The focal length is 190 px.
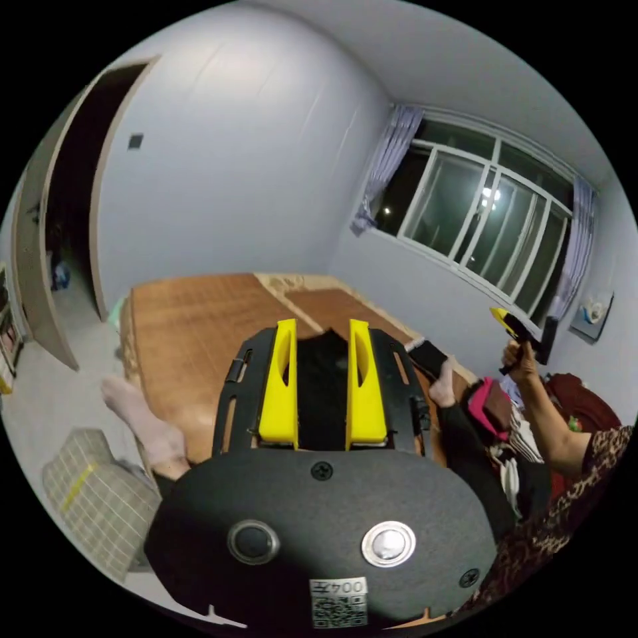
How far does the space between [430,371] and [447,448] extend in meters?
0.560

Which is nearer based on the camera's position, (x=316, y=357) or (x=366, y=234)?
(x=316, y=357)

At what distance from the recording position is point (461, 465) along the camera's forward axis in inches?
22.91

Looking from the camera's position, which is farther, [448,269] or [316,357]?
[448,269]

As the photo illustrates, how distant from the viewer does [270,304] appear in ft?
4.251

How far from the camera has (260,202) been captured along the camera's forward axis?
5.763ft

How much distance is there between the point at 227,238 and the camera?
1.747 meters

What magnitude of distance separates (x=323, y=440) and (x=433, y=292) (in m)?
2.492

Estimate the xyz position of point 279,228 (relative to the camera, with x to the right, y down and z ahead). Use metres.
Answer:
(-0.552, -1.200, 2.161)

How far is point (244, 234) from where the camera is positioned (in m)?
1.869

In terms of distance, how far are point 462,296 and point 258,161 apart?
2941mm

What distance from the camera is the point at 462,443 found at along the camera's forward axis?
2.177ft

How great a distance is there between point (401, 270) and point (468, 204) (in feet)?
4.885

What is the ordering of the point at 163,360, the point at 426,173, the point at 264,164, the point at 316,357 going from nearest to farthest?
1. the point at 163,360
2. the point at 316,357
3. the point at 264,164
4. the point at 426,173

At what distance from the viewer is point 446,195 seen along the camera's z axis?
2.055 m

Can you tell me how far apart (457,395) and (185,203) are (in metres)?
2.739

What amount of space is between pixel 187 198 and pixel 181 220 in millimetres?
210

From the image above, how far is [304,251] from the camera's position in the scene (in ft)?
8.916

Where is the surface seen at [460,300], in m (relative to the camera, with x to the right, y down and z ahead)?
(1.870, -0.320, 2.125)

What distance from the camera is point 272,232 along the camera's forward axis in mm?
2124

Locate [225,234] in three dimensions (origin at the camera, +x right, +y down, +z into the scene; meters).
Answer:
(-1.034, -0.941, 1.701)

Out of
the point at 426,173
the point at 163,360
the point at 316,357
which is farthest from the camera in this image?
the point at 426,173
